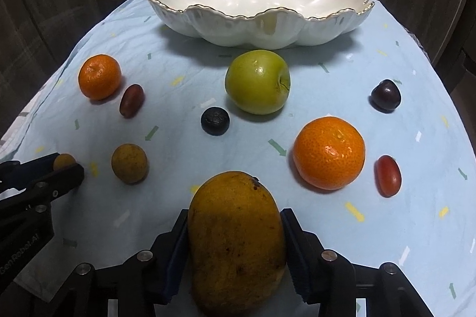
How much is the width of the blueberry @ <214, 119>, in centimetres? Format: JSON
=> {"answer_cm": 2.1}
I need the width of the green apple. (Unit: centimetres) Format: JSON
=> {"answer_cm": 4.6}
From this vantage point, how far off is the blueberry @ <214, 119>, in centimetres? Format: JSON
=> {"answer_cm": 15.3}
